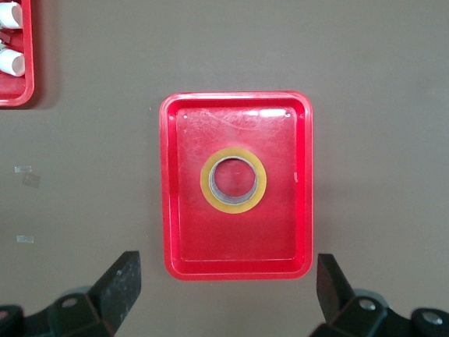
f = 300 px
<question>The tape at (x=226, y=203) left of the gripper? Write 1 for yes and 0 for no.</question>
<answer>1</answer>
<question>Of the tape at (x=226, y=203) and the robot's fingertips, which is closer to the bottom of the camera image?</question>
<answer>the robot's fingertips</answer>
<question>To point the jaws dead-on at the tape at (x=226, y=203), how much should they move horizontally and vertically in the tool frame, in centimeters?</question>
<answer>left by 2.8, down by 7.0</answer>
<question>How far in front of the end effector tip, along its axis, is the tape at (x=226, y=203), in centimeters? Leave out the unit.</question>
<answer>34.3</answer>
